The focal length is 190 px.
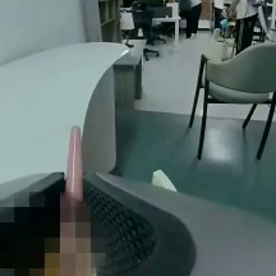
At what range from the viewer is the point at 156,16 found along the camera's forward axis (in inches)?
138.36

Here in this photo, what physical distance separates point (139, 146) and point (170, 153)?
0.717ft

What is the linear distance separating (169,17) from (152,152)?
344.6 cm

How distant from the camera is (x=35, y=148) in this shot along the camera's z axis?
1.056 ft

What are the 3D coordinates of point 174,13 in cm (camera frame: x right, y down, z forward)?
(91.0, -249.7, 361.7)

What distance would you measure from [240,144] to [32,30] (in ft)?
5.290

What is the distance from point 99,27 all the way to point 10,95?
127.0 cm

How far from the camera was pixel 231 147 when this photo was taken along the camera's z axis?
57.90 inches

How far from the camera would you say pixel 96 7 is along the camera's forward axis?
132.1 cm

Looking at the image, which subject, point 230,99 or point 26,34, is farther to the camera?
point 230,99

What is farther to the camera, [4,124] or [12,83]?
[12,83]

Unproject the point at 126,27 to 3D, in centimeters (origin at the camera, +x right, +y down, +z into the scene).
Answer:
(-7.7, -116.2, 187.2)

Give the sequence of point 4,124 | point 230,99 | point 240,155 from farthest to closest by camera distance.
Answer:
point 240,155
point 230,99
point 4,124

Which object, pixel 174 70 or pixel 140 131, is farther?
pixel 174 70

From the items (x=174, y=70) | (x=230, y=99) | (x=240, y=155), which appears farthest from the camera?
(x=174, y=70)

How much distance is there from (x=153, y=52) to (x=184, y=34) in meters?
1.963

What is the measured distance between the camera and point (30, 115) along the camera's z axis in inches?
15.66

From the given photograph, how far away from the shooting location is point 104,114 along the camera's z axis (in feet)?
3.059

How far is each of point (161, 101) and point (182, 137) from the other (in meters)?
0.871

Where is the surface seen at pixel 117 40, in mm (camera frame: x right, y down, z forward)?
(-203, -1131, 2094)

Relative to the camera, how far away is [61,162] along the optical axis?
30.6 cm

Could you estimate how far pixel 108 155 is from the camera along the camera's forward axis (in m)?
1.119

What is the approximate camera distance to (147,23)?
3.291m
